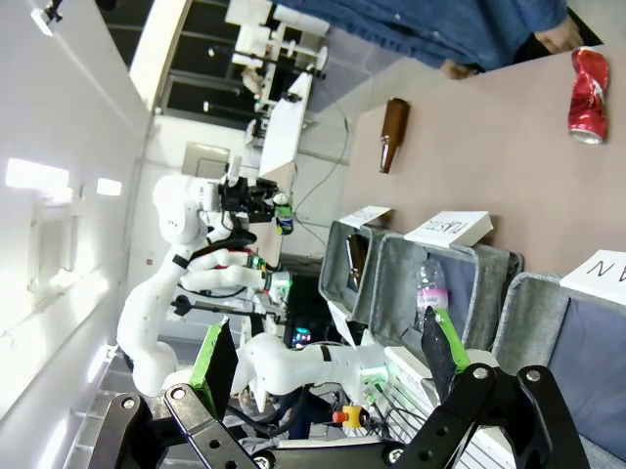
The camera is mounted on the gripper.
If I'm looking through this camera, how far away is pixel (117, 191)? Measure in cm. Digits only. 411.2
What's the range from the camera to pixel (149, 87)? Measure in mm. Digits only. 4699
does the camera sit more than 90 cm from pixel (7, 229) yes
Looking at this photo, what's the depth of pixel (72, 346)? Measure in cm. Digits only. 285.9
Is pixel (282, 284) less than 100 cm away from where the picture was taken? no
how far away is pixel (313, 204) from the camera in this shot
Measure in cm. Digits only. 286.3
